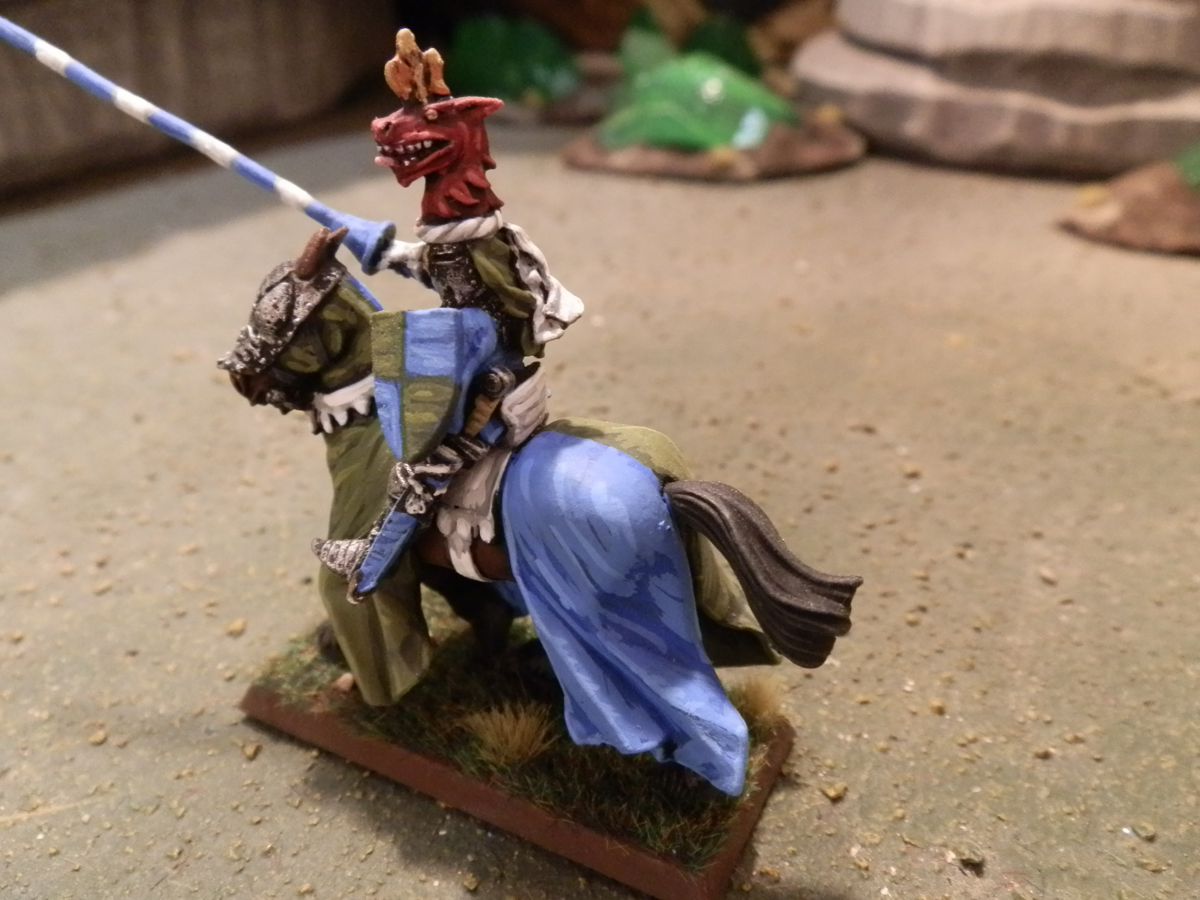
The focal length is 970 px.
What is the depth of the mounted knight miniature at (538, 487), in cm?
8.6
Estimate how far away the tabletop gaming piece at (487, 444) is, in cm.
8.6
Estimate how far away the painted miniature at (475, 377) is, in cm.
8.6
